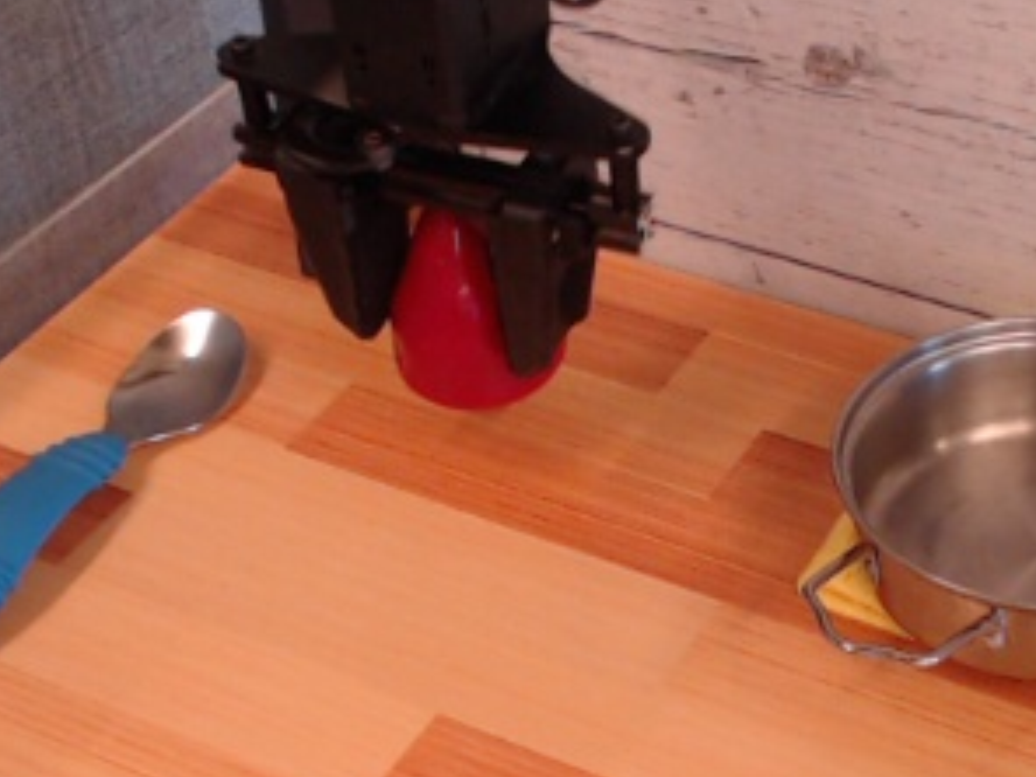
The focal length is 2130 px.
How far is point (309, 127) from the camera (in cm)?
47.4
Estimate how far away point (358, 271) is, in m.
0.497
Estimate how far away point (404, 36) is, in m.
0.437
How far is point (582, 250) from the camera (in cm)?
47.5
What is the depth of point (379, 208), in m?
0.498
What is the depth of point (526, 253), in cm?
46.4
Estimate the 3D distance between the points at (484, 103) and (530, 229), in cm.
2.8
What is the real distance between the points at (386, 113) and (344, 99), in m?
0.011
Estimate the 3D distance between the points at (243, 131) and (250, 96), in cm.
0.9
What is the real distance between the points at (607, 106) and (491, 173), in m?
0.033
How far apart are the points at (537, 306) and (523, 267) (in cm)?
1.1
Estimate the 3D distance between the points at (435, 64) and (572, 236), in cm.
4.8
